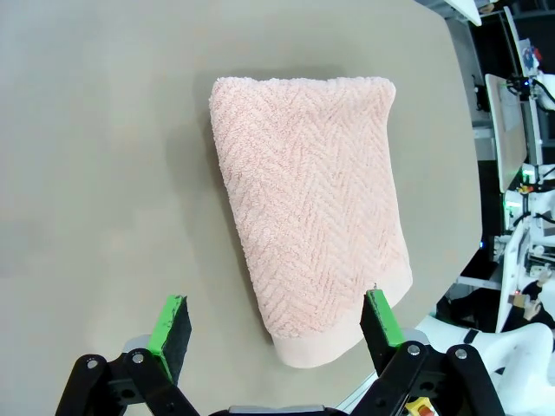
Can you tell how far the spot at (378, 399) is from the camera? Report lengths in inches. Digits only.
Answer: 2.9
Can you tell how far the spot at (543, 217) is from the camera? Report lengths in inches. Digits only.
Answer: 51.7
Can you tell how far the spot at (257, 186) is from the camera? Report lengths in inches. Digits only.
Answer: 8.9
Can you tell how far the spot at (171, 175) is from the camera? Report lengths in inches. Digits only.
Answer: 9.3
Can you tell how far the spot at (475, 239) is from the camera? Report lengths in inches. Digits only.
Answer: 27.0
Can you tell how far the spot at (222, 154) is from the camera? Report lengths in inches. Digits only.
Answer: 8.7
